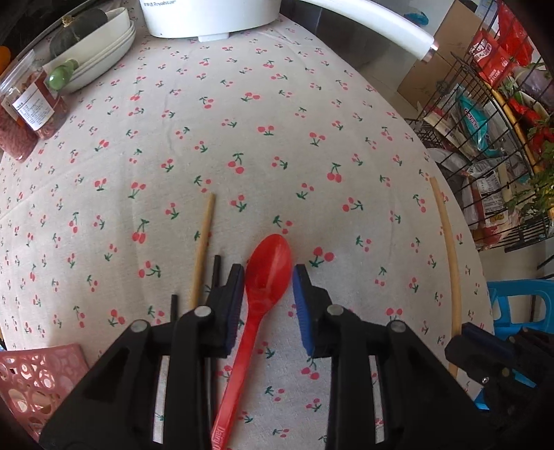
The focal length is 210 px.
When the wooden chopstick at pixel x=205, y=242 and point x=325, y=126 are compared by distance to the camera, the closer is the wooden chopstick at pixel x=205, y=242.
The estimated depth of the red spoon at pixel x=266, y=273 from the camera is 122 millimetres.
The range from the camera to point x=175, y=188 is 142 millimetres.
In camera coordinates, point x=316, y=378 has a depth of 108 millimetres.
From the viewpoint of this photo, point x=238, y=397 is 96 millimetres away.
Given point x=376, y=377 and point x=428, y=290, the farther one from the lens is point x=428, y=290.
The distance separating the wooden chopstick at pixel x=205, y=242 and the red spoon at pixel x=266, y=273 is roughly 43 millimetres.
